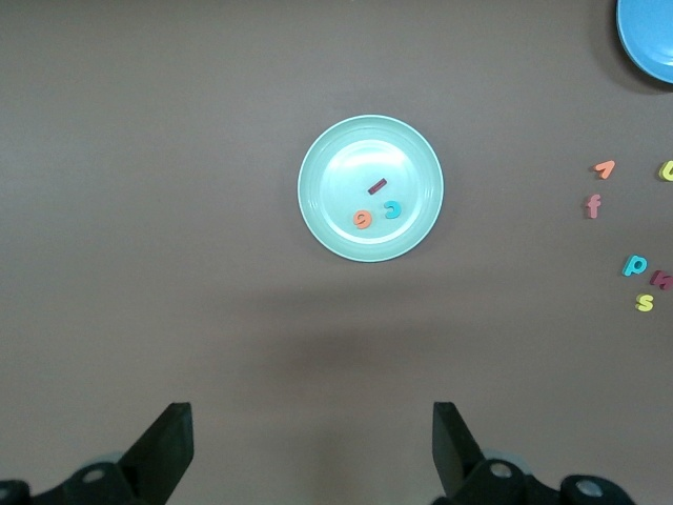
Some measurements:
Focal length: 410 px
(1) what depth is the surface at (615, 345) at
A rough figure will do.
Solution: Its depth is about 24 in.
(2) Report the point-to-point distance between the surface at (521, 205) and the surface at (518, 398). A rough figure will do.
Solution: I'd say 11 in.
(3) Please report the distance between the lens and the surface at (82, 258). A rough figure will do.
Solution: Roughly 24 in.
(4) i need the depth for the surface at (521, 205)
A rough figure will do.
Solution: That's 23 in.
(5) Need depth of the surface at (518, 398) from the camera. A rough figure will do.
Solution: Depth: 24 in.
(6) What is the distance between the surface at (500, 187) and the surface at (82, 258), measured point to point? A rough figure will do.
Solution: Roughly 24 in.
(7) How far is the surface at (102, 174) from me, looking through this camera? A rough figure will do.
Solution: Maybe 23 in.
